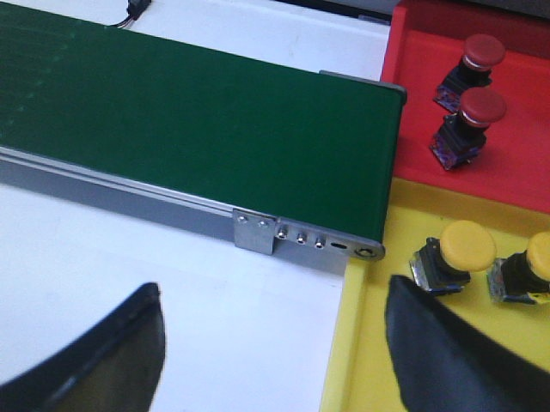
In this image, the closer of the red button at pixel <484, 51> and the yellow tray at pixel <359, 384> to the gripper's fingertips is the yellow tray.
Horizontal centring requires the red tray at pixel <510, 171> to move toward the left.
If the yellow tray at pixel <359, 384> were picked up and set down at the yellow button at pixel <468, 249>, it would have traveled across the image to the right.
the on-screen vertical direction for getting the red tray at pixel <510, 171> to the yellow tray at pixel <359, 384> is down
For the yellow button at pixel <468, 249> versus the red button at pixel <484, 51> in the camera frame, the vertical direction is down.
